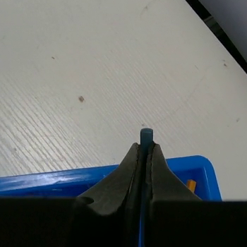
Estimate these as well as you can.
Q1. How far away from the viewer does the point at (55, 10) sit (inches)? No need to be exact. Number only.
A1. 13

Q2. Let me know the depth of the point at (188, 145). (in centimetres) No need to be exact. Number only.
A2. 32

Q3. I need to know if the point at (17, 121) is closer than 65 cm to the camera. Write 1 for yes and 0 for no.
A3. 1

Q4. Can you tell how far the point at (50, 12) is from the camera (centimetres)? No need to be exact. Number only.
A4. 33

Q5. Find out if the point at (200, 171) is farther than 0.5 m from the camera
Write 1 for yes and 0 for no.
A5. 0

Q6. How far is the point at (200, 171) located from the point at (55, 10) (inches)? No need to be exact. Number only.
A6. 10

